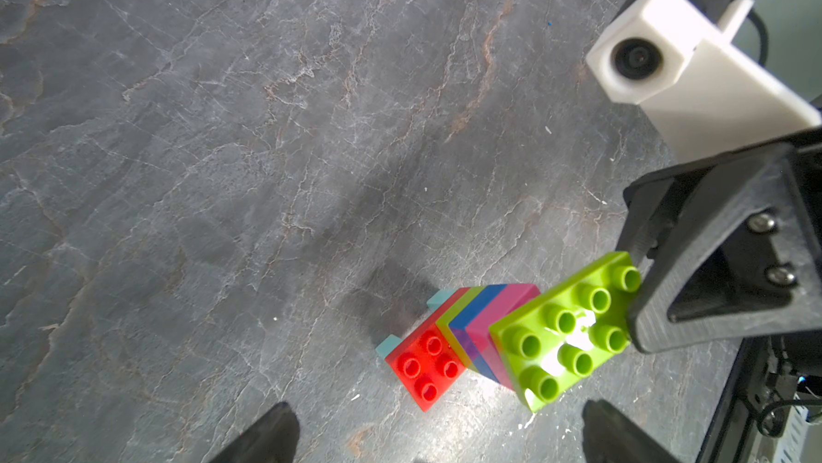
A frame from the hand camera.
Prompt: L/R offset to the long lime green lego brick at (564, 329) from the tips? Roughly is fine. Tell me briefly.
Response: Just about 0.05 meters right.

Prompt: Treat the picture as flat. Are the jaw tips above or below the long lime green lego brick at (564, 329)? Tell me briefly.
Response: The jaw tips appear below the long lime green lego brick at (564, 329) in the picture.

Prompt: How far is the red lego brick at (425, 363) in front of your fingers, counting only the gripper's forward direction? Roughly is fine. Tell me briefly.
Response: Approximately 0.06 meters.

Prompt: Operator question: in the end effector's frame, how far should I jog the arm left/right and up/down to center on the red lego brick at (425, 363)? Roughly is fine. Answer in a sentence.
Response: It's 0.01 meters left and 0.05 meters down in the gripper's frame.

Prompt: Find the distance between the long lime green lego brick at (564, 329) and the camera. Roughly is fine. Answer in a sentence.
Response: I'd say 0.12 meters.

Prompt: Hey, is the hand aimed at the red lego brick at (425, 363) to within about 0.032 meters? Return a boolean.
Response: false

